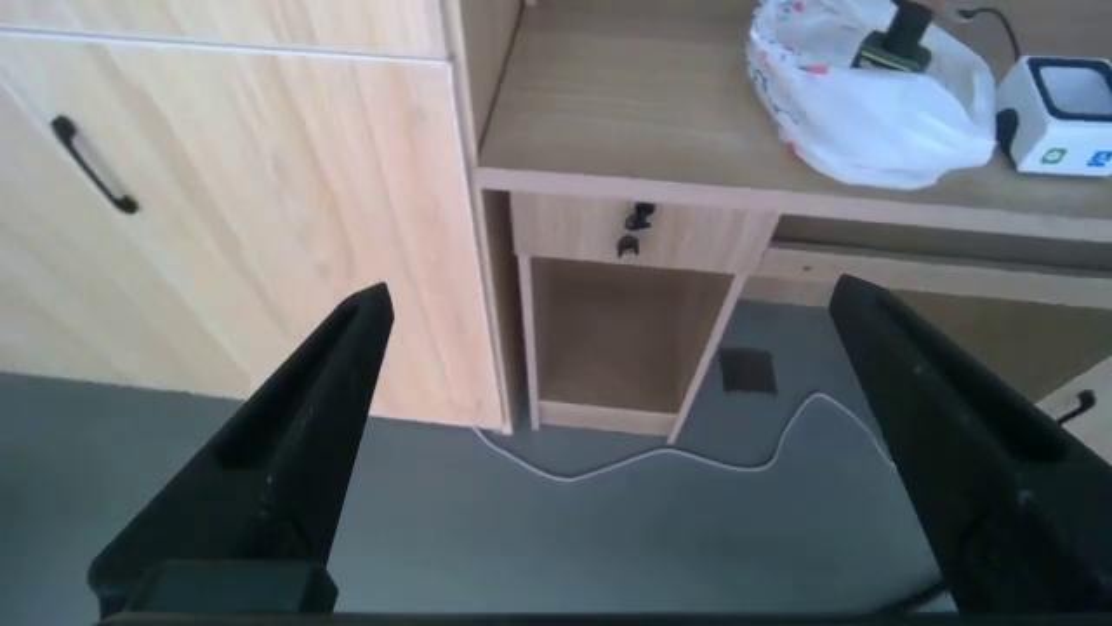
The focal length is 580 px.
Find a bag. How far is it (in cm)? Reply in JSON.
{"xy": [886, 127], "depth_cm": 53.9}
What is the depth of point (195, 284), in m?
0.79
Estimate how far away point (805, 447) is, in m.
1.16
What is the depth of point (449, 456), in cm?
111.9
